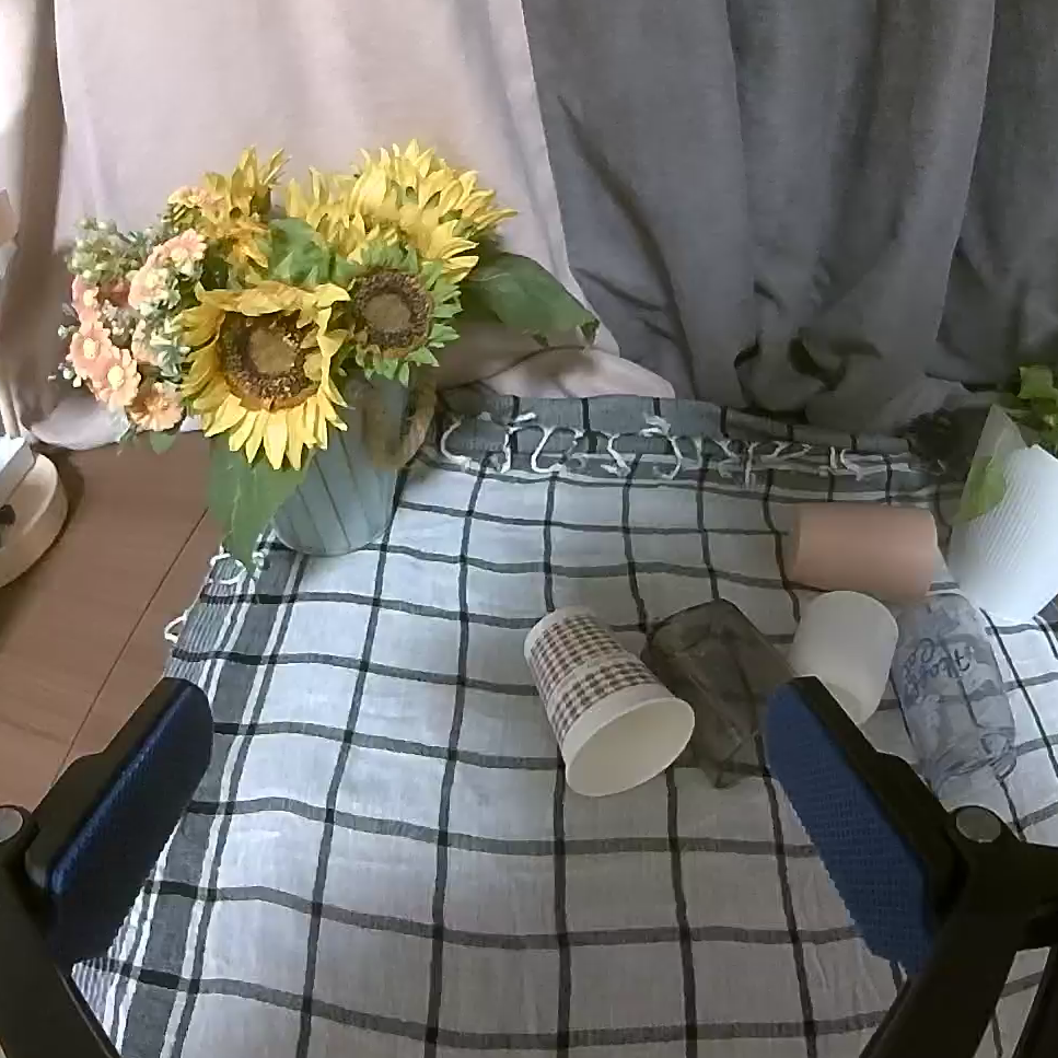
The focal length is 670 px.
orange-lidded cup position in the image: not found
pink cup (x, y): (861, 546)
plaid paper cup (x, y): (601, 695)
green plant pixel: (1043, 514)
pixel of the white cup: (847, 640)
